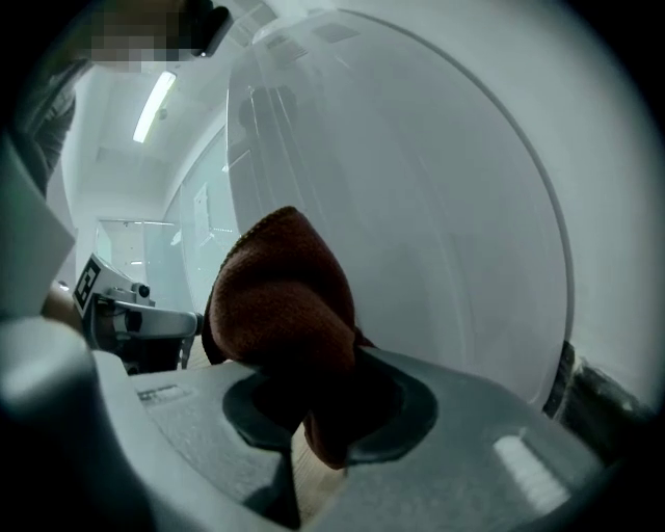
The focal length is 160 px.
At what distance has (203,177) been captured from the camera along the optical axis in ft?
4.509

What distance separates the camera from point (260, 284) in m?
0.082

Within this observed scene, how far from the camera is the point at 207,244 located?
50.40 inches

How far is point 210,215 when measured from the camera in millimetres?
1278

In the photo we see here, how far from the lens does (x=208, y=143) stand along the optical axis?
138.3 cm

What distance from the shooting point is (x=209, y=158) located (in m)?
1.348

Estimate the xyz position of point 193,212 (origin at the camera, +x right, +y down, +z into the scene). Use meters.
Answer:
(-1.647, -0.630, 1.423)

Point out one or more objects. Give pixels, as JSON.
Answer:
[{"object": "water dispenser", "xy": [417, 209]}, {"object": "rust-brown cloth", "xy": [277, 311]}]

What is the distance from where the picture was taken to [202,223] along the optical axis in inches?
52.96

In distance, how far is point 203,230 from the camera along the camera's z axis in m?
1.335
